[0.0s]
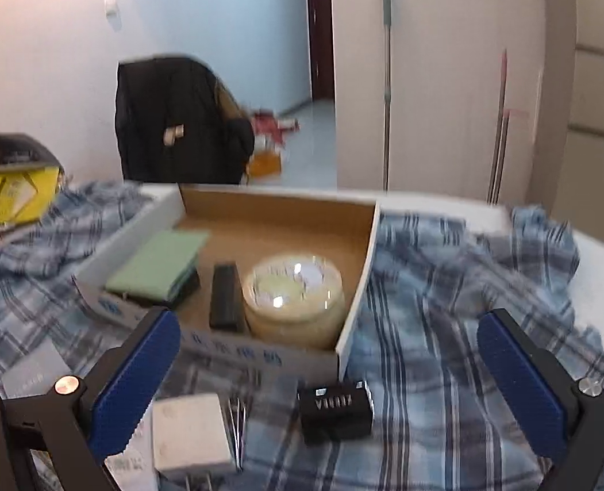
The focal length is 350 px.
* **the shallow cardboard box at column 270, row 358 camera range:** 22.2 centimeters.
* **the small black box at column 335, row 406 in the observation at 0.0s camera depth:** 18.4 centimeters.
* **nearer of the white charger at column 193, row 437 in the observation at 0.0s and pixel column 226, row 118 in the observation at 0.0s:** The white charger at column 193, row 437 in the observation at 0.0s.
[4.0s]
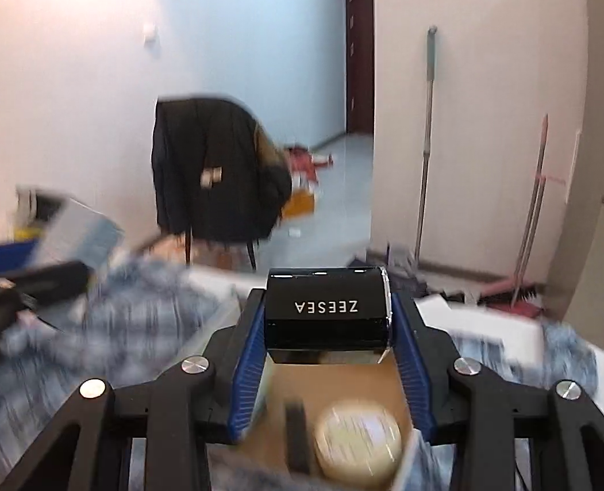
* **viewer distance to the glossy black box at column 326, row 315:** 11.0 centimeters.
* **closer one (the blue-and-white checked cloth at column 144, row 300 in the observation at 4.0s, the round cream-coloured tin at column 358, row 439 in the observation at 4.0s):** The round cream-coloured tin.
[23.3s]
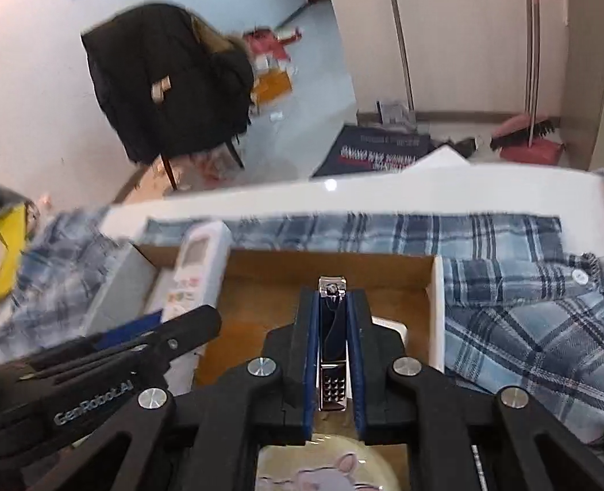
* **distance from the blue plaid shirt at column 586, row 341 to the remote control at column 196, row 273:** 23.2 centimeters.
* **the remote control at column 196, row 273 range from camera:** 20.6 centimeters.
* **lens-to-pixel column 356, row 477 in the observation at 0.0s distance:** 17.0 centimeters.
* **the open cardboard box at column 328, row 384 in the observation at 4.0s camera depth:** 36.5 centimeters.
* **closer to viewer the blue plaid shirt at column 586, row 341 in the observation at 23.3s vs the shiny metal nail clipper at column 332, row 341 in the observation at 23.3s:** The shiny metal nail clipper.
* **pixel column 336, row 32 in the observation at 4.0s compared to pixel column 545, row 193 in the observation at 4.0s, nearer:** Pixel column 545, row 193 in the observation at 4.0s.
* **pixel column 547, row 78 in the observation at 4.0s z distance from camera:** 105.4 centimeters.
